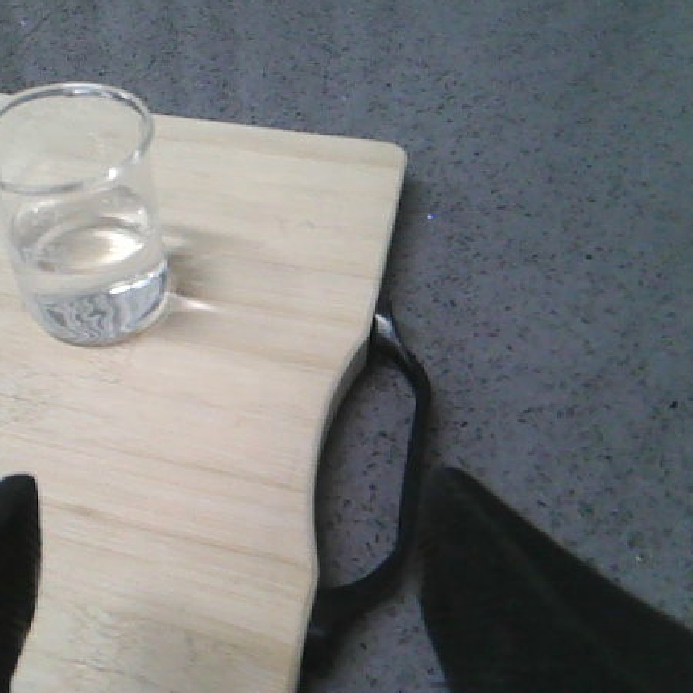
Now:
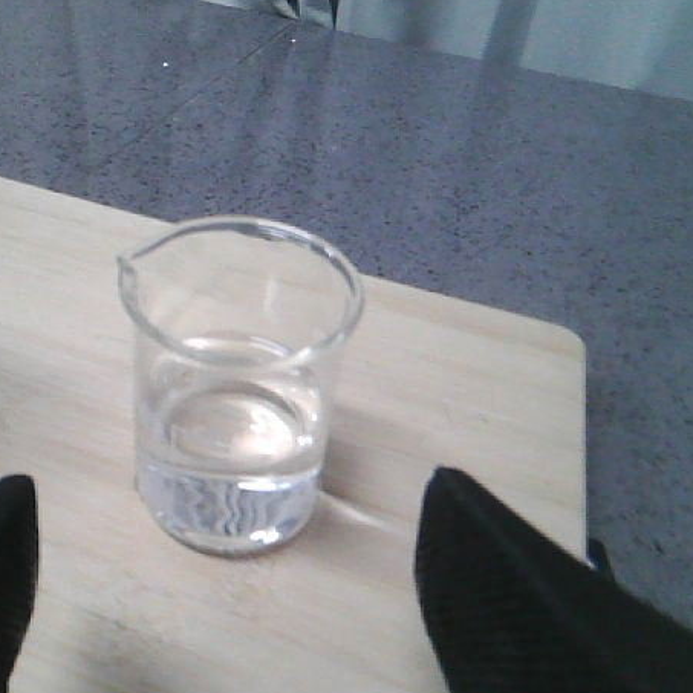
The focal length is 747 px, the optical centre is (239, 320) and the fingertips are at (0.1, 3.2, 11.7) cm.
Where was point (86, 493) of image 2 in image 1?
out of view
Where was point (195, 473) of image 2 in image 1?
[64, 289]
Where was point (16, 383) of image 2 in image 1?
out of view
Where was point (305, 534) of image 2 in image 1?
[157, 324]
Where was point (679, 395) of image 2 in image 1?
[497, 187]
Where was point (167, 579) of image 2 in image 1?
[53, 365]
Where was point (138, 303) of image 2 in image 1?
out of view
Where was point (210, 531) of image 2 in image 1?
[83, 330]
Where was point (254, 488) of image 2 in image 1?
[109, 292]
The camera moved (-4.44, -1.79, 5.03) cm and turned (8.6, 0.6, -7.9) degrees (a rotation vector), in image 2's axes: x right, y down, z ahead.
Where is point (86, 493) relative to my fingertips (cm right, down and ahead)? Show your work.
In image 1: out of view, so can't triangulate
Depth ≈ 17.8 cm
Right of the camera = (x − centre x) × depth / focal length = (86 − 239) × 17.8 / 747 = -3.6 cm
Down from the camera = (y − centre y) × depth / focal length = (493 − 320) × 17.8 / 747 = 4.1 cm
From the fingertips = (right, down, depth) − fingertips = (-3.6, 4.1, 17.8) − (0.1, 3.2, 11.7) = (-3.7, 0.9, 6.1) cm
Would closing now pinch that exact spot? no
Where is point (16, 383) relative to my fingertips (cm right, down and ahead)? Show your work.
In image 1: out of view, so can't triangulate
Depth ≈ 20.6 cm
Right of the camera = (x − centre x) × depth / focal length = (16 − 239) × 20.6 / 747 = -6.1 cm
Down from the camera = (y − centre y) × depth / focal length = (383 − 320) × 20.6 / 747 = 1.7 cm
From the fingertips = (right, down, depth) − fingertips = (-6.1, 1.7, 20.6) − (0.1, 3.2, 11.7) = (-6.2, -1.5, 8.9) cm
Would closing now pinch that exact spot? no
